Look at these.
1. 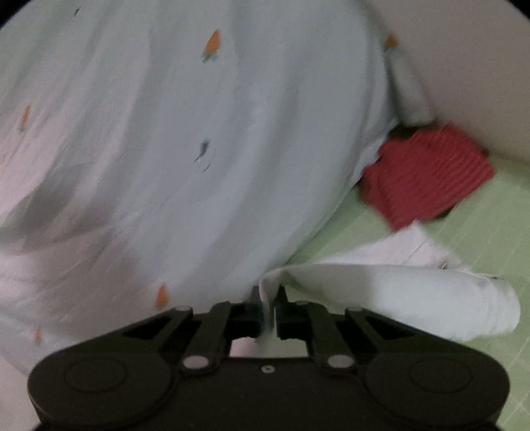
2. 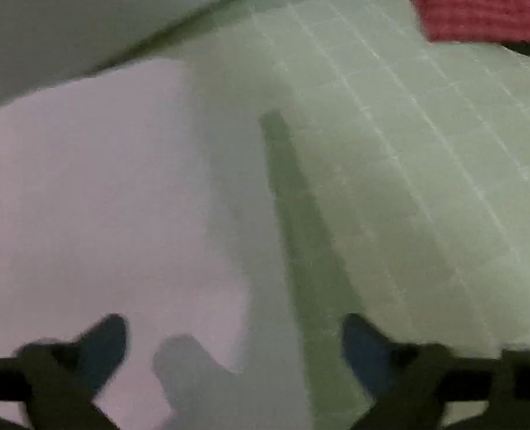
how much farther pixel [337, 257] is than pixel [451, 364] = 16.1 centimetres
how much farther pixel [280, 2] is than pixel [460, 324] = 21.0 centimetres
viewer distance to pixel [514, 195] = 24.0 centimetres
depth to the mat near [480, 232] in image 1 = 29.4 centimetres
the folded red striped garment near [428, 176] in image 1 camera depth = 40.4 centimetres
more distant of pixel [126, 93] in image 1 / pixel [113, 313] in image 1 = Pixel [113, 313] in image 1
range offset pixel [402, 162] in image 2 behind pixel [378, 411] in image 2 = 20.6 centimetres
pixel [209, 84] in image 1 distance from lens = 36.3 centimetres
